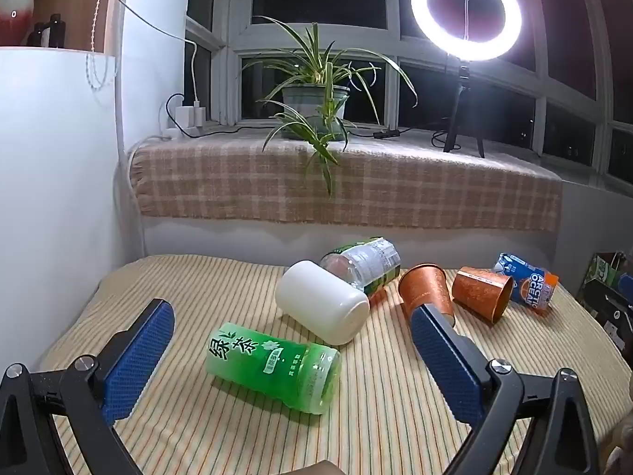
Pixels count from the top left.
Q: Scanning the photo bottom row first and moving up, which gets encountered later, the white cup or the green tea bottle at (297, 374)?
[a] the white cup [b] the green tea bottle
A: [a] the white cup
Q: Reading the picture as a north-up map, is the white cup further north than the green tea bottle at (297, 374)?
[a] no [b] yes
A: [b] yes
